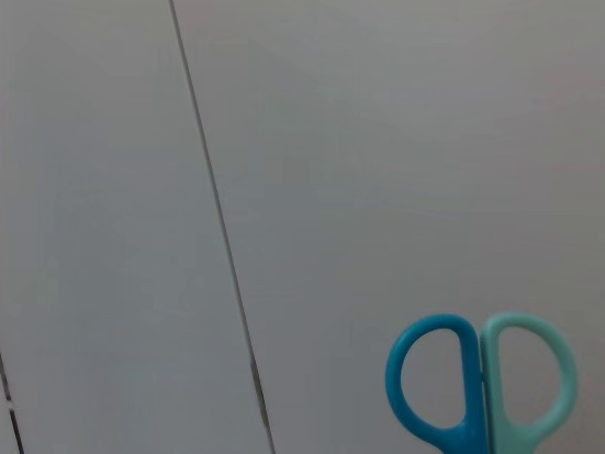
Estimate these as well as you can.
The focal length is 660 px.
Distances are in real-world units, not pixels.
1. The spot at (x=350, y=357) from the spot at (x=209, y=133), distance?
It comes to 173 mm.
2. The spot at (x=194, y=99) and the spot at (x=388, y=224): which is further from the camera?
The spot at (x=194, y=99).
3. What distance is the spot at (x=124, y=425) from the camera at?
The spot at (x=124, y=425) sits about 592 mm away.
4. Report the depth value at the spot at (x=564, y=308).
It's roughly 306 mm from the lens.
